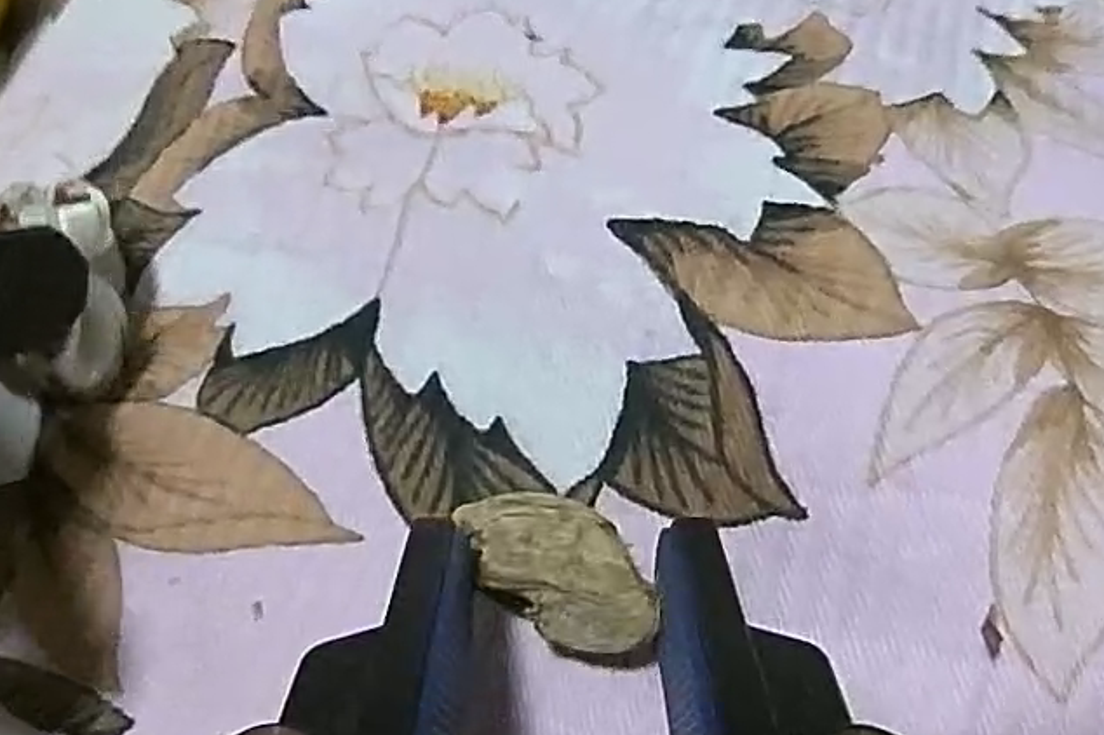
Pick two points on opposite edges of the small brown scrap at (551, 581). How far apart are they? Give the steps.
Real size: about 1.6 cm
Opposite edges: (522, 617), (605, 517)
Apparent size = sqrt((605 - 522)^2 + (617 - 517)^2) = 130 px
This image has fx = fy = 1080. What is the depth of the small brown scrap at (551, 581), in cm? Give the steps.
Depth = focal length * real size / apparent size = 1080 * 1.6 / 130 = 13.3 cm
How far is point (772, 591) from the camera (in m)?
0.119
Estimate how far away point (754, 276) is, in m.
0.142
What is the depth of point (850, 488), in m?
0.123
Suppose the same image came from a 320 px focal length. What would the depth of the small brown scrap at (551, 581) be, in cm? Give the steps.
Depth = focal length * real size / apparent size = 320 * 1.6 / 130 = 3.9 cm
